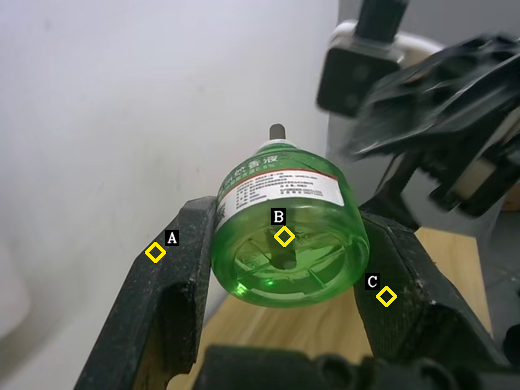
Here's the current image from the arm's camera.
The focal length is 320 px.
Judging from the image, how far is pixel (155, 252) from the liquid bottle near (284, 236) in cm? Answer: 2.9
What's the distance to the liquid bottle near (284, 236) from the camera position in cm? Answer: 7.6
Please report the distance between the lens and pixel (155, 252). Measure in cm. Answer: 6.9
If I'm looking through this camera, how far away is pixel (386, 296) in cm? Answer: 7.2
